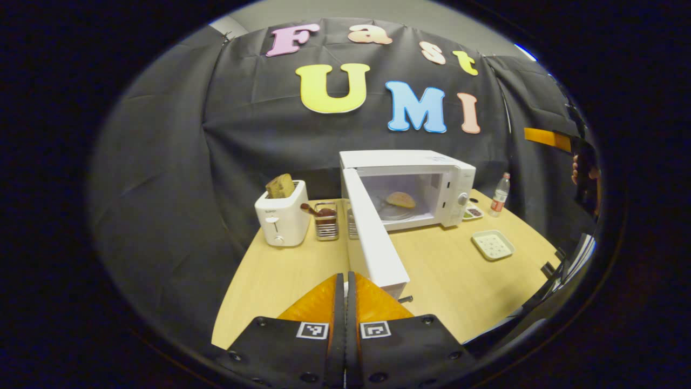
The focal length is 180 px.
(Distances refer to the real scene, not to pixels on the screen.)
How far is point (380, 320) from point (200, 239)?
82.4 centimetres

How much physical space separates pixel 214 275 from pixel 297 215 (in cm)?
61.9

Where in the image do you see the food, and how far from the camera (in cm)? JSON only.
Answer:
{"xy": [400, 199], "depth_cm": 65.5}

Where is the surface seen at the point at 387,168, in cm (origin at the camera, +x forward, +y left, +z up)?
(45.3, -11.5, 9.1)

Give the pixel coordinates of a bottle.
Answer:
[500,195]

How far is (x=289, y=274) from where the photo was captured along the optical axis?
0.418 m

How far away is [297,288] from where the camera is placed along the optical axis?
37.2cm

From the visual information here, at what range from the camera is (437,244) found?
500mm

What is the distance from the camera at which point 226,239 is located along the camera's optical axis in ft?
2.369

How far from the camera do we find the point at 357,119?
73.3 centimetres

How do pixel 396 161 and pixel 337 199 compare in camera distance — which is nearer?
pixel 396 161

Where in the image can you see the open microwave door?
(372, 237)

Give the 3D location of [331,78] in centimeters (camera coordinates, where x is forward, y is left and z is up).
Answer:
(62.2, 6.3, 64.1)

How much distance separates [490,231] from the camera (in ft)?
1.638

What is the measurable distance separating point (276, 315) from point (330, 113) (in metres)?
0.845

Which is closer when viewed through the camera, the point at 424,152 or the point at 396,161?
the point at 396,161

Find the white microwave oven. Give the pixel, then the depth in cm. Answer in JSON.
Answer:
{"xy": [432, 162], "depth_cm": 49.6}

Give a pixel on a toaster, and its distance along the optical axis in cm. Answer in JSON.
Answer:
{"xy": [280, 219], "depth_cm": 46.2}

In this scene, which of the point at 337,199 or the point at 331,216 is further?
the point at 337,199

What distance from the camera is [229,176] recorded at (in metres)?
0.699

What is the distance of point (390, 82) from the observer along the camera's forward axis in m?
0.661

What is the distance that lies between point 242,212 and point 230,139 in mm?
431
